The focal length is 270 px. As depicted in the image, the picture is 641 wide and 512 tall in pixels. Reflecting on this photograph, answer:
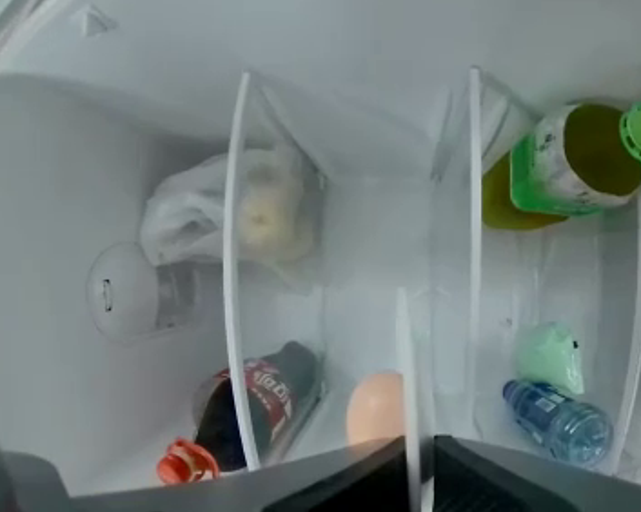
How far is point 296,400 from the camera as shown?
14.39 inches

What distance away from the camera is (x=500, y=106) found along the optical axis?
9.06 inches

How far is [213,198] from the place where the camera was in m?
0.37

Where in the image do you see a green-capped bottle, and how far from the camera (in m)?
[578, 160], 0.154 m

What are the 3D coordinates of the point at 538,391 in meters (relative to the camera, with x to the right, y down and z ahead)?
(0.263, 0.166, 0.240)

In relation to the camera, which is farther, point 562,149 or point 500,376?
point 500,376

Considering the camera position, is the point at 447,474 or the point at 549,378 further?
the point at 549,378

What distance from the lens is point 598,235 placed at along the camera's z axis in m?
0.34

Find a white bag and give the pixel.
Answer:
(189, 215)

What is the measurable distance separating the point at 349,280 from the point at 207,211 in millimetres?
255

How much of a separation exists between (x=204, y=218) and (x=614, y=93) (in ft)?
1.55

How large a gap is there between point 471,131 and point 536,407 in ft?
1.02

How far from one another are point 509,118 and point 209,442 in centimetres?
44.8

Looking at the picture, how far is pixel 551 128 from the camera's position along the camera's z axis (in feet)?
0.58

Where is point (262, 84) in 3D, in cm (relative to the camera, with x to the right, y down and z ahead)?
(-6.5, -16.6, 27.0)

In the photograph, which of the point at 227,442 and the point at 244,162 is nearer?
the point at 227,442

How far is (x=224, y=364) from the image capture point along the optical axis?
1.760 ft

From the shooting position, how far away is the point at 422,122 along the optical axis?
301 mm

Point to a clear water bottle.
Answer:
(558,422)

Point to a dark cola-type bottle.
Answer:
(251, 394)

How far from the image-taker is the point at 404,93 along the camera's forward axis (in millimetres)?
259
